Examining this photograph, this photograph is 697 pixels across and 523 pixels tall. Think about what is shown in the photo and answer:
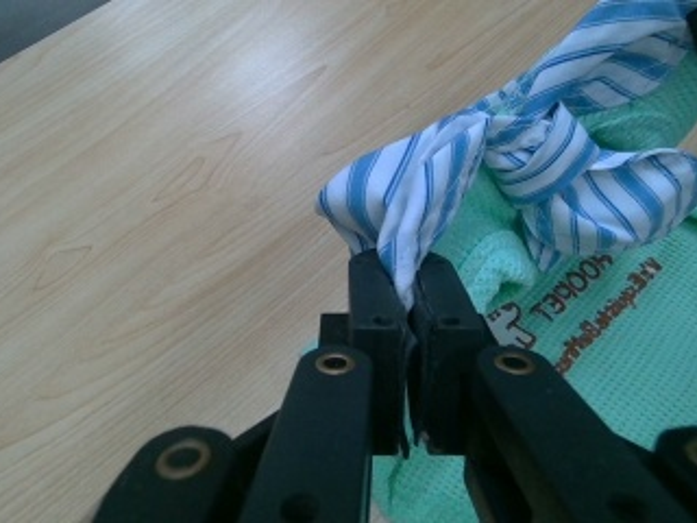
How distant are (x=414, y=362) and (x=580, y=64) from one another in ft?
0.252

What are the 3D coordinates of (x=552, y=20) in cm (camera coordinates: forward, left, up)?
(29.7, -12.9, 15.2)

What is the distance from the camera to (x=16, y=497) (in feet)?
0.570

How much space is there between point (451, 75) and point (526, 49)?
0.167 ft

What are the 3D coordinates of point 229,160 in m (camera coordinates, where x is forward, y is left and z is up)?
(0.256, 0.064, 0.055)

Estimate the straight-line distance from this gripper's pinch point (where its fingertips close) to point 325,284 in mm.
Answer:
100

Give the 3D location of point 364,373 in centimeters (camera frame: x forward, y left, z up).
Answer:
(6.9, -0.2, -1.6)

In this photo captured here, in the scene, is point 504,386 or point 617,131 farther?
point 617,131

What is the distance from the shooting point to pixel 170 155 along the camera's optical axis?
0.261m

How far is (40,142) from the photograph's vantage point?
27.5 cm

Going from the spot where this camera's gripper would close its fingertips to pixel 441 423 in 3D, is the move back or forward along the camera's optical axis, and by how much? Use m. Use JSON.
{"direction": "back", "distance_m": 0.036}

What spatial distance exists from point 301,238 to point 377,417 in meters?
0.155

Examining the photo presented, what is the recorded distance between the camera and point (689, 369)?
0.175 m

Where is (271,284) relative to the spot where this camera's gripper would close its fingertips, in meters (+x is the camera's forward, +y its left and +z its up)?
(0.100, 0.044, -0.003)

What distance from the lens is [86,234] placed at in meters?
0.236

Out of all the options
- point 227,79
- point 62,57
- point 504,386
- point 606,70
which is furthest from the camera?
point 62,57

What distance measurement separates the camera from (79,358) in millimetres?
201

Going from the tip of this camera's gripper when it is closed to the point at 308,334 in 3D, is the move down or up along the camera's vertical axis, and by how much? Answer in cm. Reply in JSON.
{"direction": "down", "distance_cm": 2.3}

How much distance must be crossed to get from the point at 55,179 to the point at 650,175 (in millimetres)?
276

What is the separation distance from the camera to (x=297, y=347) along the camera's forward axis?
0.644 ft

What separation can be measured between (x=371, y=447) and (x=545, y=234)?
0.269 ft

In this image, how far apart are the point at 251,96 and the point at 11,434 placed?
0.679 ft

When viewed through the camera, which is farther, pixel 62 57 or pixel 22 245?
pixel 62 57

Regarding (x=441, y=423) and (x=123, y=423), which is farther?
(x=123, y=423)

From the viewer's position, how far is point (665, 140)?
125 mm

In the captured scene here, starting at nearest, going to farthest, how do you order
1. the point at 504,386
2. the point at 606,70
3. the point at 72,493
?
1. the point at 504,386
2. the point at 606,70
3. the point at 72,493

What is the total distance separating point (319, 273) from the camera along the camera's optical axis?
21.5 centimetres
